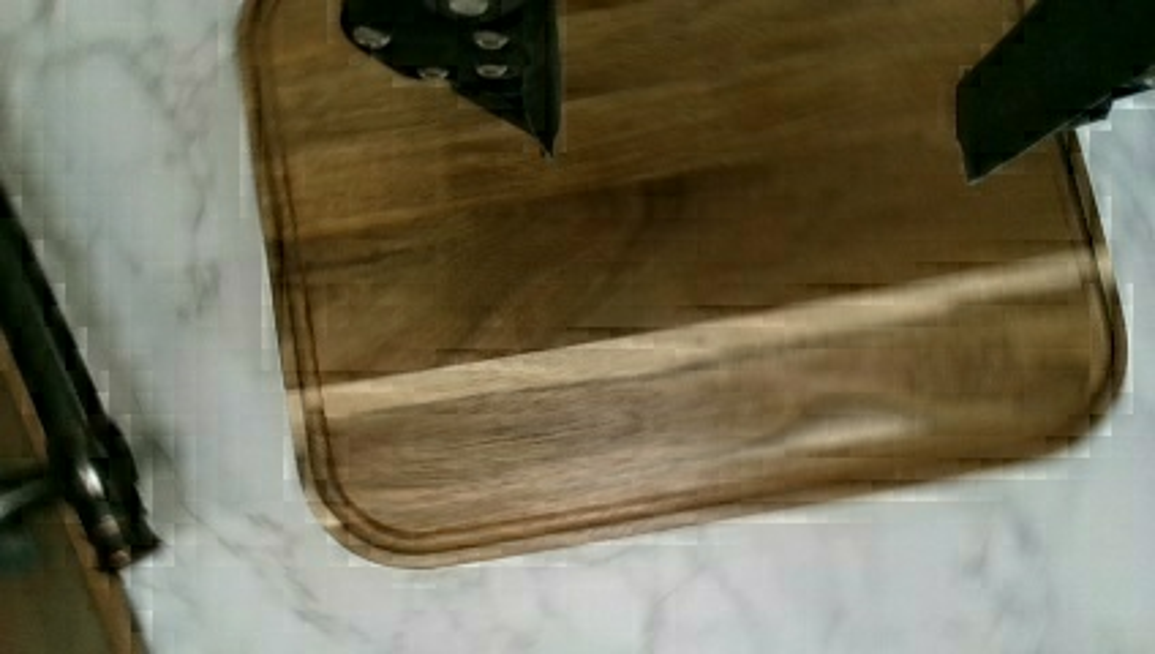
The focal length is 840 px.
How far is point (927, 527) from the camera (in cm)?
40.1
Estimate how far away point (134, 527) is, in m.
0.31
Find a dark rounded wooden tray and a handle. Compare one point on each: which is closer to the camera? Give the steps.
Dark rounded wooden tray: pixel (682, 369), depth ~ 39.2 cm
Handle: pixel (64, 410), depth ~ 31.6 cm
Comparison: 31.6 < 39.2
Closer to the camera: handle
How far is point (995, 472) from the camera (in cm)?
40.0
